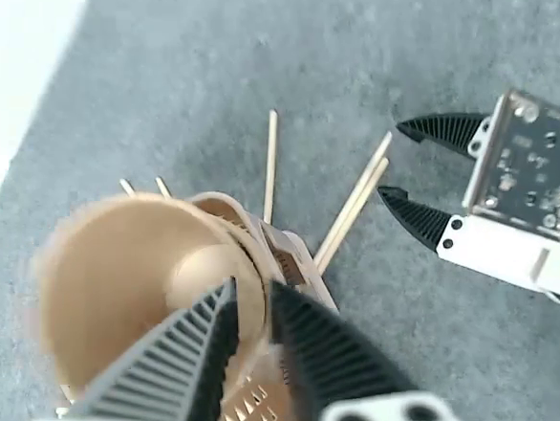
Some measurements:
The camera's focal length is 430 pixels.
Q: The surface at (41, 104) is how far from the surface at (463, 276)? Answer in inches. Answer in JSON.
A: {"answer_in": 15.3}
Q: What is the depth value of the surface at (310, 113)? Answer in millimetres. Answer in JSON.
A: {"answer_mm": 337}
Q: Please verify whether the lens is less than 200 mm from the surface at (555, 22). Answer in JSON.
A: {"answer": false}
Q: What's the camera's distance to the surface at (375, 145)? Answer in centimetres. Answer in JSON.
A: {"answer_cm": 32.0}
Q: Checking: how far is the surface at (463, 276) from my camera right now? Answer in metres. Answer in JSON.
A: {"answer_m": 0.296}
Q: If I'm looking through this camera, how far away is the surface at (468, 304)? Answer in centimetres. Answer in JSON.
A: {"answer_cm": 29.2}
